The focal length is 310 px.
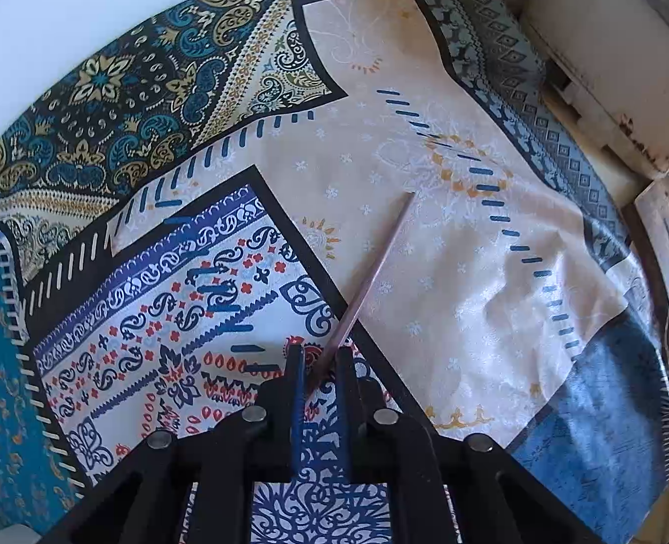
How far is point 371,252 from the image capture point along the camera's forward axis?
0.464 ft

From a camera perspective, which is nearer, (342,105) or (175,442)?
(175,442)

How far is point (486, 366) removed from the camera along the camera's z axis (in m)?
0.13

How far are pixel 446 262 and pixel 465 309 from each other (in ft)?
0.08

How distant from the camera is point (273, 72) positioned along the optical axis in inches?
6.36

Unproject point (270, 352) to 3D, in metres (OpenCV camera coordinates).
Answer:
(-0.027, 0.034, 0.127)

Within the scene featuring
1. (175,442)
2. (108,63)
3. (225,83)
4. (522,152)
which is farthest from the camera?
(522,152)

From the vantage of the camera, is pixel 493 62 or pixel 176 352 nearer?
pixel 176 352

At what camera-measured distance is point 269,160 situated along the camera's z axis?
144 mm

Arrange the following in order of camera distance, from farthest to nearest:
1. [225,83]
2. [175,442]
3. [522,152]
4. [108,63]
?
[522,152]
[225,83]
[108,63]
[175,442]

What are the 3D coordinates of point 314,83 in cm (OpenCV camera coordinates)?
(-1.2, -12.0, 16.9)

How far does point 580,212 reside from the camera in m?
0.15

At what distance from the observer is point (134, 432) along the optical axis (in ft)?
0.36

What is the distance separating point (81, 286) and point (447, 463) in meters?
0.18

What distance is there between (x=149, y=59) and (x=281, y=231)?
12.4 centimetres

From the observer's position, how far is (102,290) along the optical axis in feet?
0.41

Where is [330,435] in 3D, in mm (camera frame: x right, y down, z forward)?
(-1, 70, 119)

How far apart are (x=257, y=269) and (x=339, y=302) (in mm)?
40

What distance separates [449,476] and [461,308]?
8.8 cm

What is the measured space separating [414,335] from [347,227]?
5.8cm

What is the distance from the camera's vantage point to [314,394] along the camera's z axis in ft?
0.40

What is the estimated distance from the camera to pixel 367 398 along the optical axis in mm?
90
